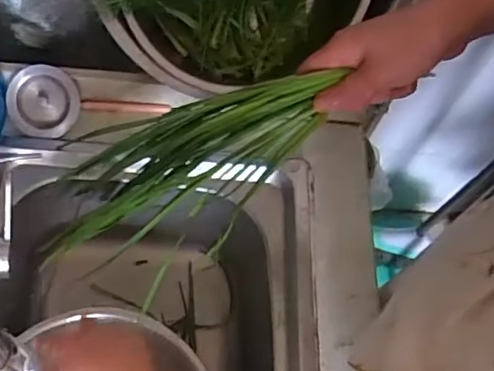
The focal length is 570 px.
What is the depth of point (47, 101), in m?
0.667
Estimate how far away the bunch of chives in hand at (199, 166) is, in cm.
55.6
